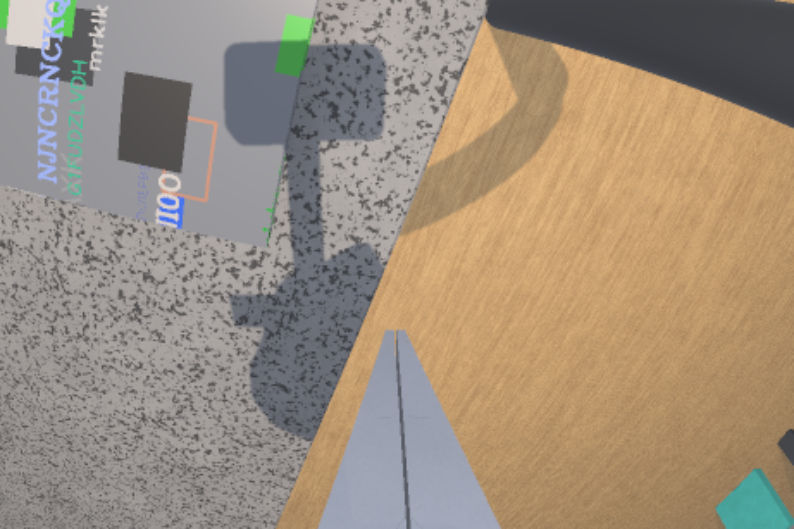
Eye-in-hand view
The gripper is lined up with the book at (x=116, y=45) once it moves twelve centimetres to the left and nine centimetres up.
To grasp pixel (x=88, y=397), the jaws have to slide left.
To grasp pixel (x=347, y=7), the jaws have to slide left.
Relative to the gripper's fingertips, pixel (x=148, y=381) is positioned sixteen centimetres to the left, thirteen centimetres down and ten centimetres forward.
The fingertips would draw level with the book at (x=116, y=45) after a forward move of nine centimetres.
